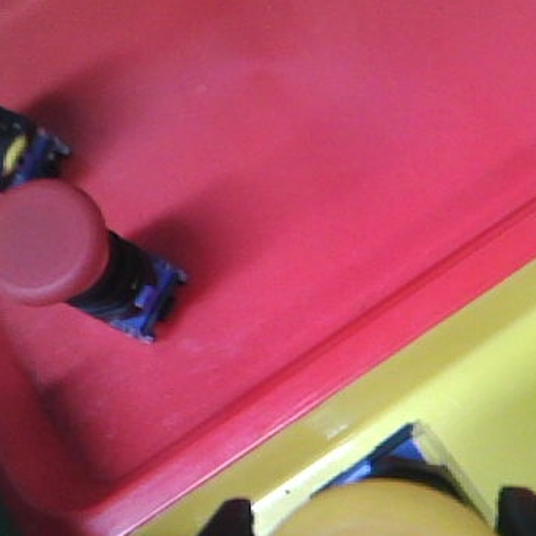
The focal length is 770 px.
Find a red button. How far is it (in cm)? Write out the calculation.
Position in the image: (44, 238)
Endpoints: (28, 182), (55, 301)
Apparent span = √((55 − 28)² + (301 − 182)²) = 122 px
Actual span ≈ 3.6 cm
Distance from the camera = focal length × actual span ÷ apparent span = 770 × 3.6 ÷ 122 = 22.7 cm
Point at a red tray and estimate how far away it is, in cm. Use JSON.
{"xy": [331, 148], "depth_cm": 30.6}
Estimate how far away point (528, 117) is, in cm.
29.9
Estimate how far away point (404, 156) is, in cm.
30.2
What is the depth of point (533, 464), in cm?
27.5
